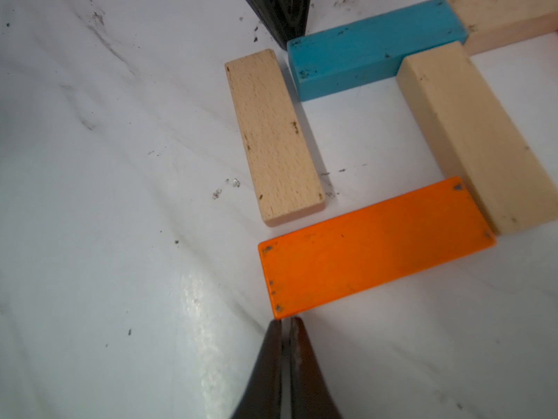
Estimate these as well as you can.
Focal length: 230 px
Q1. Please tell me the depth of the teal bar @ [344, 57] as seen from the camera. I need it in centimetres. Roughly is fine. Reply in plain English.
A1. The estimated depth of the teal bar @ [344, 57] from the camera is 12 cm.

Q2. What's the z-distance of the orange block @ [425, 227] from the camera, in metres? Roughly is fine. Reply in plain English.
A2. The range from the camera to the orange block @ [425, 227] is 0.09 m.

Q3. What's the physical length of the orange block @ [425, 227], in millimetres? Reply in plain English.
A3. The length of the orange block @ [425, 227] is about 88 mm.

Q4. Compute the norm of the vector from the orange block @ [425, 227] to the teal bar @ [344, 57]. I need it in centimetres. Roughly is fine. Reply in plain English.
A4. Going straight from the orange block @ [425, 227] to the teal bar @ [344, 57] covers 9 cm.

